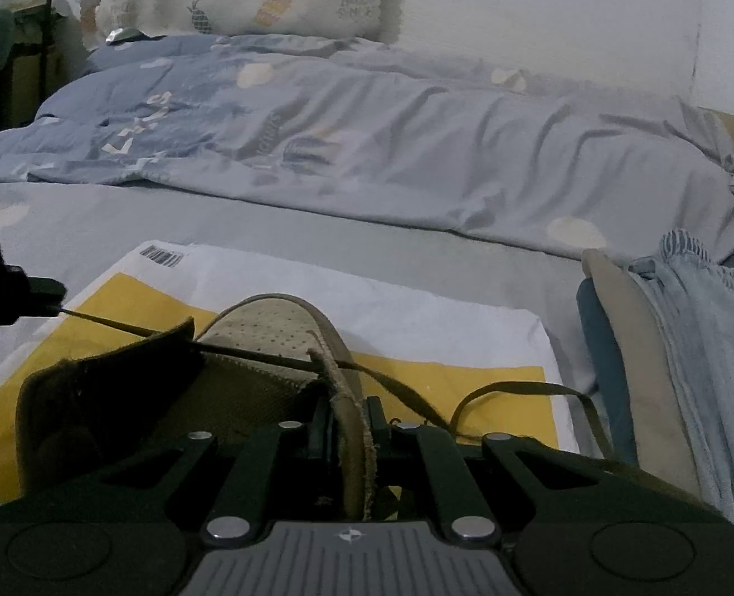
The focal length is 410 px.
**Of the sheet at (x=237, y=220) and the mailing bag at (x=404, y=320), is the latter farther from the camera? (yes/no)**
No.

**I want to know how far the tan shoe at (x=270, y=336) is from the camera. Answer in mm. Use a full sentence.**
From where the picture was taken, the tan shoe at (x=270, y=336) is about 188 millimetres away.

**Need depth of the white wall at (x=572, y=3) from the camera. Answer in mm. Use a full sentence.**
The white wall at (x=572, y=3) lies at roughly 921 millimetres from the camera.

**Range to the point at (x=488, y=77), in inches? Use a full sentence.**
The point at (x=488, y=77) is at a depth of 35.6 inches.

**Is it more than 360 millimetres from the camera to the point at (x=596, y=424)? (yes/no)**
No.

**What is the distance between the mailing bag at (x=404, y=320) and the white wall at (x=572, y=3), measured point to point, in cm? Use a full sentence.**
In the real scene, the mailing bag at (x=404, y=320) and the white wall at (x=572, y=3) are separated by 125.8 centimetres, point to point.

